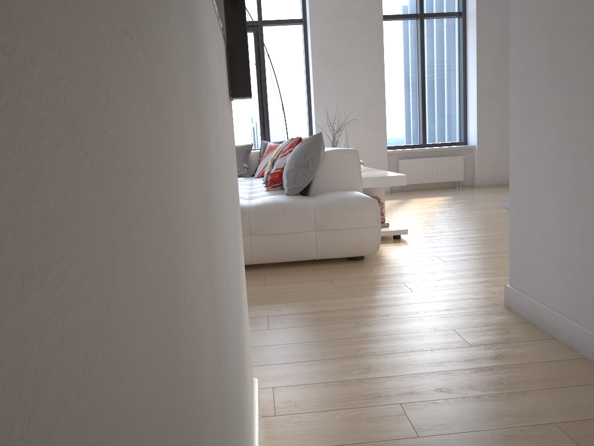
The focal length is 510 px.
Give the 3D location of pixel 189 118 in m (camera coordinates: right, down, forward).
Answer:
(-0.09, -0.09, 0.45)

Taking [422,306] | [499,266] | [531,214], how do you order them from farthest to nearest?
[499,266] > [422,306] > [531,214]

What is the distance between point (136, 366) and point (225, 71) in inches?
42.2

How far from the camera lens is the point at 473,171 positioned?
24.6ft

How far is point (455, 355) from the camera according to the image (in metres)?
1.86

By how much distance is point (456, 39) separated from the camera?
7.54 metres

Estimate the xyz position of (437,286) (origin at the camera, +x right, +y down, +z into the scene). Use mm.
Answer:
(736, 334, 2704)

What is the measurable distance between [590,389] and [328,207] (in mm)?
1917

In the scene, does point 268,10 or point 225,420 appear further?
point 268,10

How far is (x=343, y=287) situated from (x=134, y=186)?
8.56ft

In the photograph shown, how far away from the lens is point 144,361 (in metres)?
0.22

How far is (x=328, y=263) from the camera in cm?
336

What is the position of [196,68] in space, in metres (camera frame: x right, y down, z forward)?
(-0.10, -0.16, 0.53)

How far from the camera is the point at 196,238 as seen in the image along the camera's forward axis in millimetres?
435

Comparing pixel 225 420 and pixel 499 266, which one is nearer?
pixel 225 420

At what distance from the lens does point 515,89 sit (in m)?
2.15

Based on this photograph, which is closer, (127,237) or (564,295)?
(127,237)

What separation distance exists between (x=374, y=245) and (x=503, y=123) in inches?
195

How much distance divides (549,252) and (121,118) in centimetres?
206

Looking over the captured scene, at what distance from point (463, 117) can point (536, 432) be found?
6.84m

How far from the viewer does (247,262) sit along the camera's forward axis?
326 cm

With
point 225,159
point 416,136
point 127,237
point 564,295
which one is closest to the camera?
point 127,237

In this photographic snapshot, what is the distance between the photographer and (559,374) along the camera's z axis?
5.45ft
